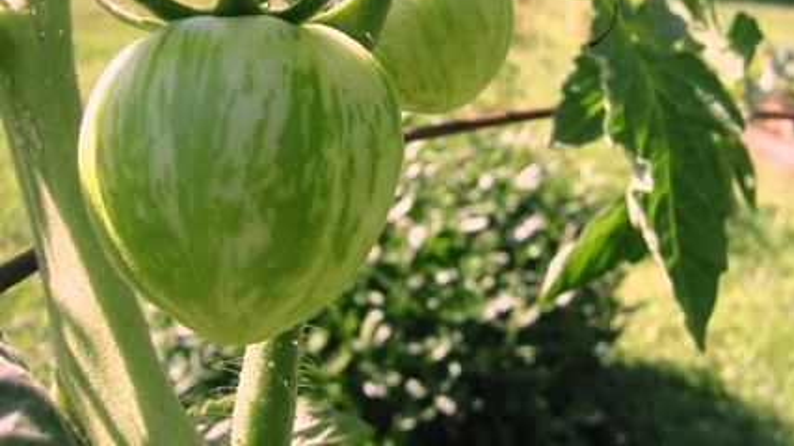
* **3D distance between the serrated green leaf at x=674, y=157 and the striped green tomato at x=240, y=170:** 247 millimetres.
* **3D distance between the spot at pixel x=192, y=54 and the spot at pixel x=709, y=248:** 228 millimetres.
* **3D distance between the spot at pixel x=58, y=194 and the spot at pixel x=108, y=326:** 24 millimetres.
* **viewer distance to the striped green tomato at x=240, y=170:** 286 millimetres.
